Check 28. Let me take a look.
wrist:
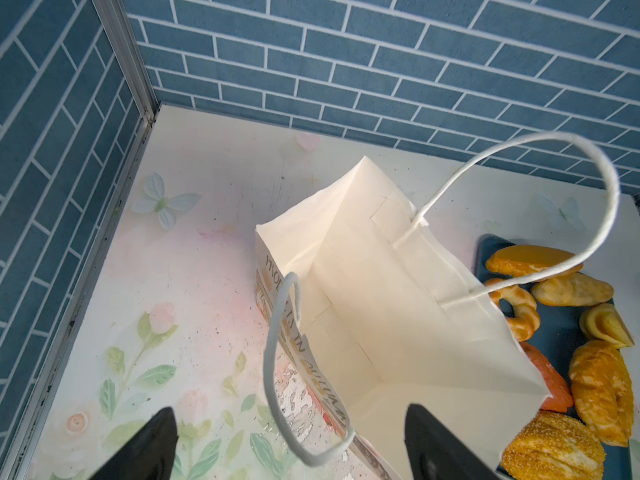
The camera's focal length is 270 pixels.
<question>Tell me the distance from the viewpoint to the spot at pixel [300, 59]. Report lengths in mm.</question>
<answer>508 millimeters</answer>
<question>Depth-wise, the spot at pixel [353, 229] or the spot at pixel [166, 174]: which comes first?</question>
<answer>the spot at pixel [353, 229]</answer>
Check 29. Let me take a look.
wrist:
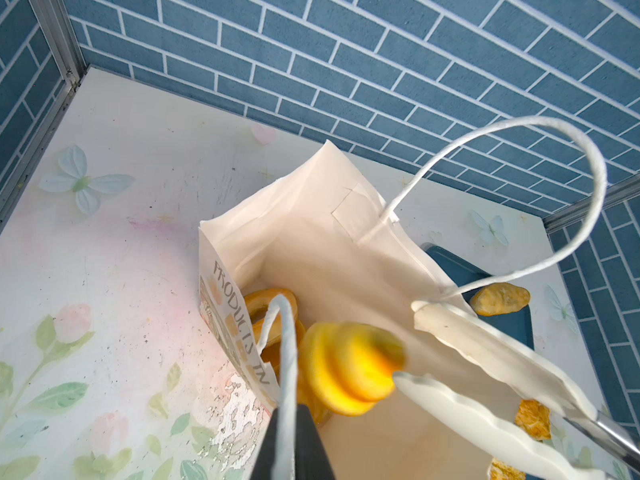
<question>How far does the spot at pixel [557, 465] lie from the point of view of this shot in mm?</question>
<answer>106 millimeters</answer>
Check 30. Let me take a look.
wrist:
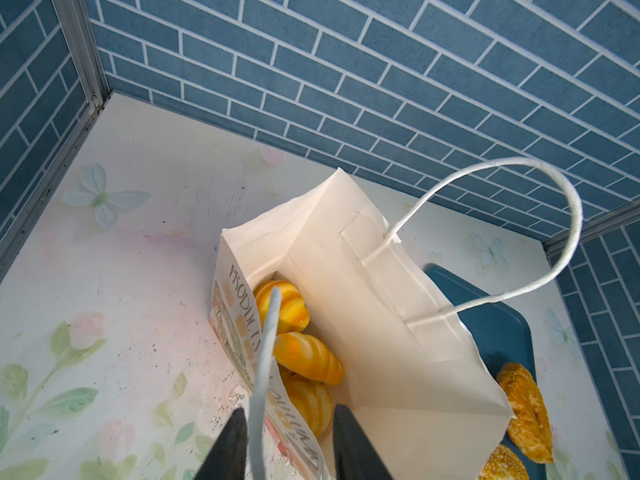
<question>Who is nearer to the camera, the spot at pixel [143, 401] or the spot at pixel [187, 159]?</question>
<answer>the spot at pixel [143, 401]</answer>
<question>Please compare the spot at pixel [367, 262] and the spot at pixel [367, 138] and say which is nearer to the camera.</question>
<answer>the spot at pixel [367, 262]</answer>
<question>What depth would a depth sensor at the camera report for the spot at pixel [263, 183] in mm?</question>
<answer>538 millimeters</answer>
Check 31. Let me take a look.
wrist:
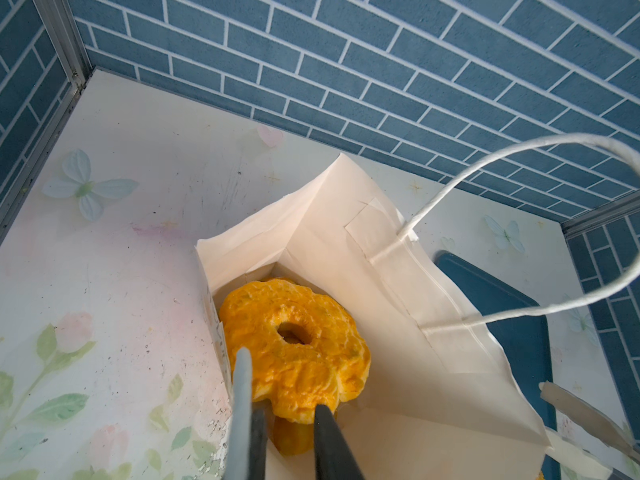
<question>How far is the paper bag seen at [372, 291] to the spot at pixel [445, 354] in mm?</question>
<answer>65 millimeters</answer>
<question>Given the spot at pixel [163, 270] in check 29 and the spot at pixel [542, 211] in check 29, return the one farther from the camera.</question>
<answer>the spot at pixel [542, 211] in check 29</answer>
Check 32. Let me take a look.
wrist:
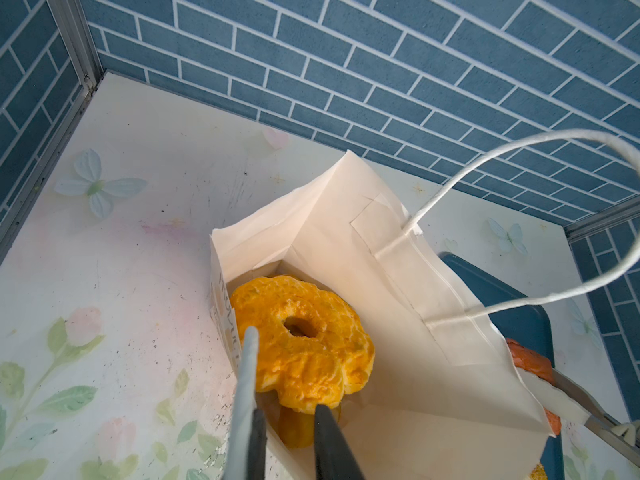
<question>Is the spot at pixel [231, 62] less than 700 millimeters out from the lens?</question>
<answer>yes</answer>
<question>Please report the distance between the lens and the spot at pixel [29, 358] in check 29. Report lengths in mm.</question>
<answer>265 millimeters</answer>
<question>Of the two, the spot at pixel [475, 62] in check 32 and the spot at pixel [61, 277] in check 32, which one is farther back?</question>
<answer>the spot at pixel [475, 62] in check 32</answer>
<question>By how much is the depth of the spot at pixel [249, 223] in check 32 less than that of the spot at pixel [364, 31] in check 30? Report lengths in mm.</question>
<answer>281 millimeters</answer>
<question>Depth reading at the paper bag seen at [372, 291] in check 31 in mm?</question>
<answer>224 millimeters</answer>
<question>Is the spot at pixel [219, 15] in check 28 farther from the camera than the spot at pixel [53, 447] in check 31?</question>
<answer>yes</answer>
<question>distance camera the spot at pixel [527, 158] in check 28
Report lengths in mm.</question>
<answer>693 millimeters</answer>
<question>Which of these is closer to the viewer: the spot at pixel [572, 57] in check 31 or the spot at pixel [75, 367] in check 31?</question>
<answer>the spot at pixel [75, 367] in check 31</answer>
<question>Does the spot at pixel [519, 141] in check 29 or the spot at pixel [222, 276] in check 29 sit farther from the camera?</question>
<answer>the spot at pixel [519, 141] in check 29</answer>
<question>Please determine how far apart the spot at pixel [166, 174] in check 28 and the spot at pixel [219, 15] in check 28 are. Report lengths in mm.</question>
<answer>262 millimeters</answer>
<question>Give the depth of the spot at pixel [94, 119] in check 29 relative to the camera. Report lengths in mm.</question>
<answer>421 millimeters</answer>
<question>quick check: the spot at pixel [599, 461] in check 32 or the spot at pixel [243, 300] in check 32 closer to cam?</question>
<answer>the spot at pixel [243, 300] in check 32</answer>
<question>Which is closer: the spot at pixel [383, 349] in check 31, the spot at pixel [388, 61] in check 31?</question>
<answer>the spot at pixel [383, 349] in check 31</answer>
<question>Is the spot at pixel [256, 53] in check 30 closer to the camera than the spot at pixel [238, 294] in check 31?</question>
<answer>no</answer>
